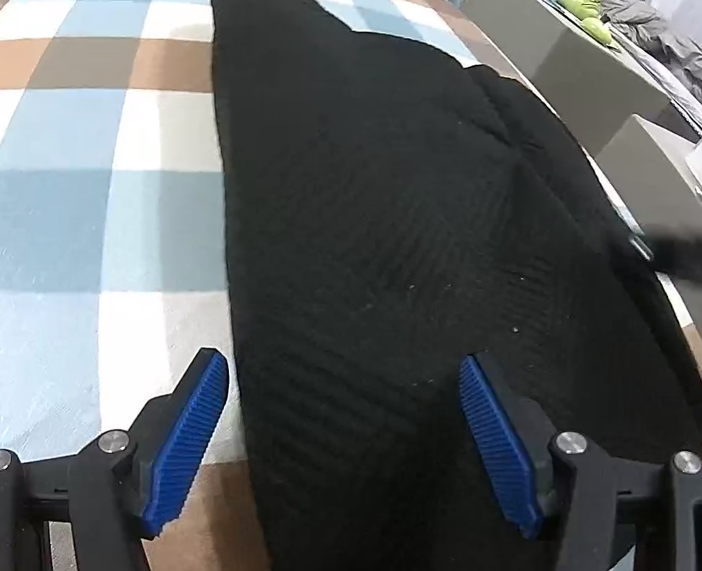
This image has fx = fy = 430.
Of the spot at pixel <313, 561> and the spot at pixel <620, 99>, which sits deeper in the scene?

The spot at pixel <620, 99>.

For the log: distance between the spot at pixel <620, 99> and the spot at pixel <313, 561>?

105.3 centimetres.

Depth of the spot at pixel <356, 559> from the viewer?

10.8 centimetres.

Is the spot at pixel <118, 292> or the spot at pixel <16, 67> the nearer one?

The spot at pixel <118, 292>.

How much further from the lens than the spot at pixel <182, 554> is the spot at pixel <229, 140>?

6.4 centimetres.

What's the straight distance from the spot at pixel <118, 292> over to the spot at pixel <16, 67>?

19.0 centimetres.

